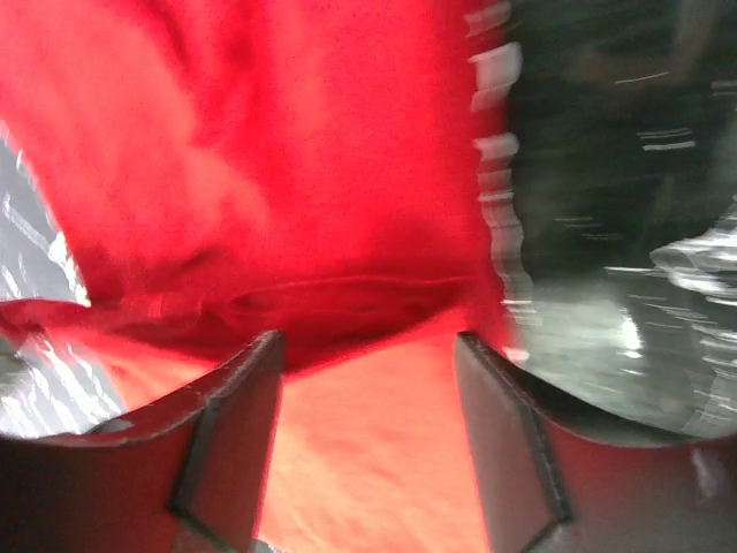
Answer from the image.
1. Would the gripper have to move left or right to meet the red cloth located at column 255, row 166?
Left.
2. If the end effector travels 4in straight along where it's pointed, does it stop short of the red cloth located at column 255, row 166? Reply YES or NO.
NO.
